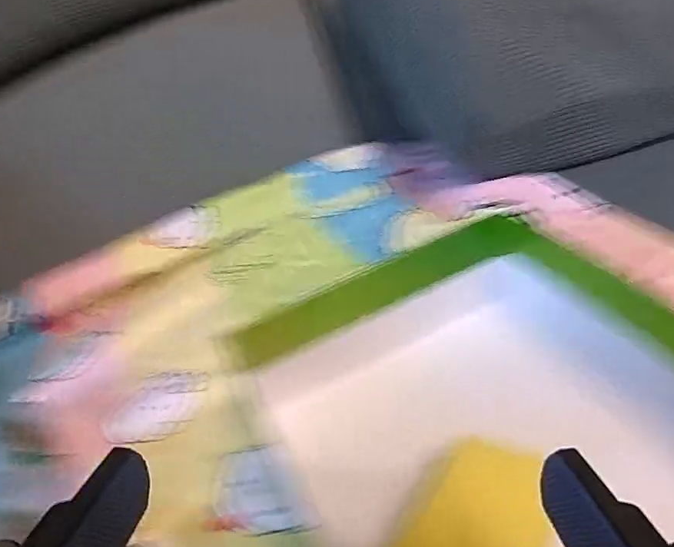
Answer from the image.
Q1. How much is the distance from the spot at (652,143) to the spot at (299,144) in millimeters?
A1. 535mm

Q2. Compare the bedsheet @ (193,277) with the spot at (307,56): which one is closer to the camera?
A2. the bedsheet @ (193,277)

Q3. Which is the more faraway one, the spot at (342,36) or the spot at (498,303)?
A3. the spot at (342,36)

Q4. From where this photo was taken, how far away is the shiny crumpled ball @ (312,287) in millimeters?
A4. I don't see a shiny crumpled ball.

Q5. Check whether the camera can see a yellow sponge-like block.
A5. yes

